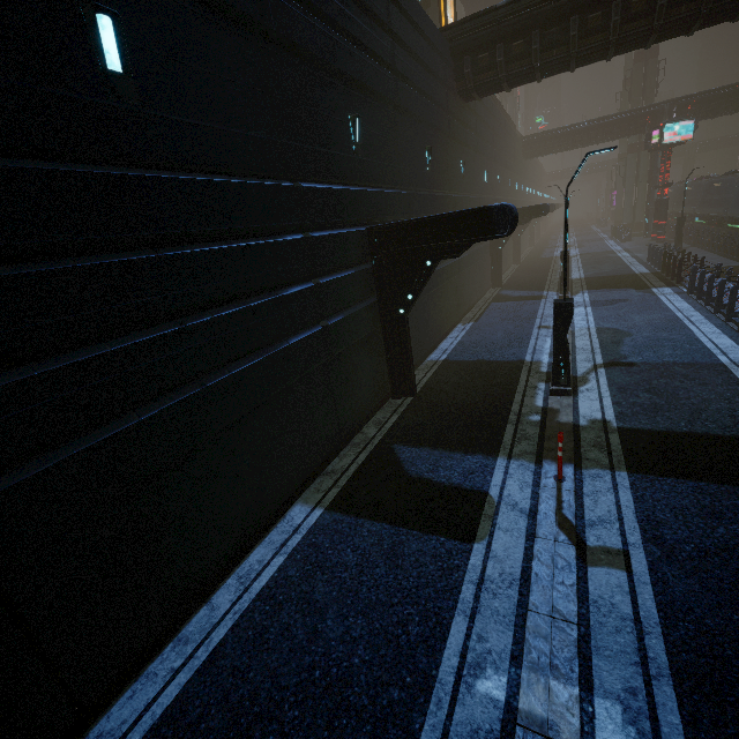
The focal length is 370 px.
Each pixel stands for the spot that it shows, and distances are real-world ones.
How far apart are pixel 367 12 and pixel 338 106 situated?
3.28 meters

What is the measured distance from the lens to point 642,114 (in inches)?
1390

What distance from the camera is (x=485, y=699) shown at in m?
3.89

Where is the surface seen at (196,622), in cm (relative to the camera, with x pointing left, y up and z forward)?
(244, -359, 523)

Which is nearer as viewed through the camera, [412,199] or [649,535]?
[649,535]

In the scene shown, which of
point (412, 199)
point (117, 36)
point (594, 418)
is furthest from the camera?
point (412, 199)

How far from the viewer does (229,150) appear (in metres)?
5.97

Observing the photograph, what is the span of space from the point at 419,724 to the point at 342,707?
845mm

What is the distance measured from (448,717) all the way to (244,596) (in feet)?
10.5

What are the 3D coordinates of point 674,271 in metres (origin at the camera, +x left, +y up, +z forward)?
(-16.20, 5.17, 19.59)

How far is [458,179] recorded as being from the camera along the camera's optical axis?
60.7 feet

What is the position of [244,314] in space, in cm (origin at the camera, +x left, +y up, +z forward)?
(205, 90, 604)

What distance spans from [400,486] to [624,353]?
912 centimetres

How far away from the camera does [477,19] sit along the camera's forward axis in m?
14.7

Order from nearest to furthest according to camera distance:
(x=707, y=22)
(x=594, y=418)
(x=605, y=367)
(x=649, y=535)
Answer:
1. (x=649, y=535)
2. (x=594, y=418)
3. (x=605, y=367)
4. (x=707, y=22)

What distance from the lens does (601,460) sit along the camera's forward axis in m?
7.15

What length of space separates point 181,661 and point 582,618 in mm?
5076

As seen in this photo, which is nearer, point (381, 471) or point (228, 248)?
point (228, 248)

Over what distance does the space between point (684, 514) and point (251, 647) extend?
259 inches

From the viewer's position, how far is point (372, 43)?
31.9ft

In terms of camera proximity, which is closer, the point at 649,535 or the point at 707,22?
the point at 649,535

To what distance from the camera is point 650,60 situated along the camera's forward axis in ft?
134

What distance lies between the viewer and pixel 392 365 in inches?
425
